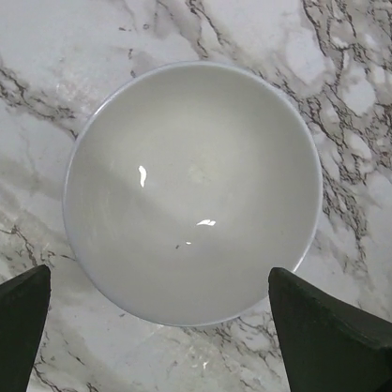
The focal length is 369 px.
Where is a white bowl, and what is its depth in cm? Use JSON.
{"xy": [192, 188], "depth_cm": 22.8}
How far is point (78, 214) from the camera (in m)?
0.163
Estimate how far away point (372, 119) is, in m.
0.239
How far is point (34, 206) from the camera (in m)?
0.216
